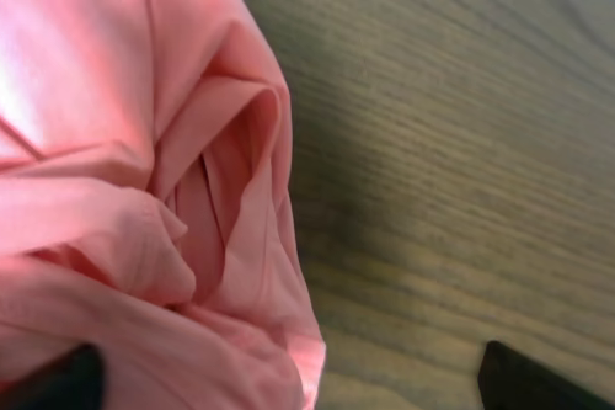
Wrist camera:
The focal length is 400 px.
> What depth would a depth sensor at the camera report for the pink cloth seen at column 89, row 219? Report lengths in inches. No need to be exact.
About 4 inches
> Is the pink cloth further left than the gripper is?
Yes
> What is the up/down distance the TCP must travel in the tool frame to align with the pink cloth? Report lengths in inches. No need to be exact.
Up: 1 inch
